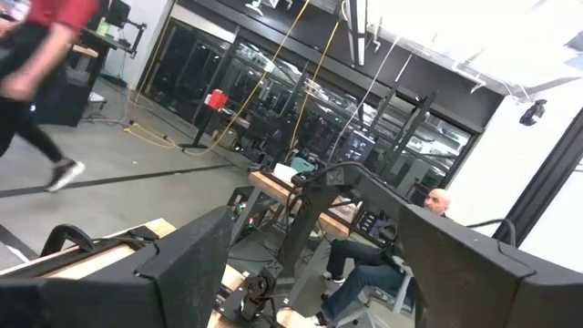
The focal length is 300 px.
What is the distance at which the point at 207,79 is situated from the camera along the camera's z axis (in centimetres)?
515.8

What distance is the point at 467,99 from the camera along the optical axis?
14.126ft

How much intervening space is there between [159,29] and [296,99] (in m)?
2.739

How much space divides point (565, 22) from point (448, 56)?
1.573m

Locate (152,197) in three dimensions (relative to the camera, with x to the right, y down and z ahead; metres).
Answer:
(-1.370, 0.295, 2.856)

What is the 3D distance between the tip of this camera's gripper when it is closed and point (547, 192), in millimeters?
620

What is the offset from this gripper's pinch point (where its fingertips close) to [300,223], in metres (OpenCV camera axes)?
(0.005, 0.110, 0.561)

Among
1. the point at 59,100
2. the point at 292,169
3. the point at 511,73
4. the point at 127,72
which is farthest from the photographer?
the point at 127,72

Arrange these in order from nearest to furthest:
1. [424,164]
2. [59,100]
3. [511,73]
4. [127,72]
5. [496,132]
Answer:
[59,100] → [511,73] → [496,132] → [424,164] → [127,72]

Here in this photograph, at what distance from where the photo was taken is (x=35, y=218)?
6.164 ft

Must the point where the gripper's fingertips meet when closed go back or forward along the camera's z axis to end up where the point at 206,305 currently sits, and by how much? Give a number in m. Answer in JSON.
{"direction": "back", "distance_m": 0.028}

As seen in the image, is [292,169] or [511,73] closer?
[292,169]

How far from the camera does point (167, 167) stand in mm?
3635

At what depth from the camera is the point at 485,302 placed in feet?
0.217

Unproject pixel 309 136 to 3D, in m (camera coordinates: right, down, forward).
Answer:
(0.252, -0.486, 4.683)

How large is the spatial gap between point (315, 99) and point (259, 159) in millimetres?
1424

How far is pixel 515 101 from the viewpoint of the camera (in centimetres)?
399.1

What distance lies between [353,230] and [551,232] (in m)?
2.573

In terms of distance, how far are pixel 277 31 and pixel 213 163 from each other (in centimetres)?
237.4

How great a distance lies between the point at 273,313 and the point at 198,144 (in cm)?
454.9

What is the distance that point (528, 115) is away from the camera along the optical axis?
374.5 cm

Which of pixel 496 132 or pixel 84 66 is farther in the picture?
pixel 496 132

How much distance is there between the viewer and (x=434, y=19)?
3.384m

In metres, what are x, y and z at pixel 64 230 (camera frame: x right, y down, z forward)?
(-0.513, 0.141, 0.652)

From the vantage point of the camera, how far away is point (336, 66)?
15.062 ft

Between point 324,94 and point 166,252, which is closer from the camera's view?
point 166,252

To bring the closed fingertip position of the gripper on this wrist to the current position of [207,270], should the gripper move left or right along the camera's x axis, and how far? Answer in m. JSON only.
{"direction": "left", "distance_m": 0.034}
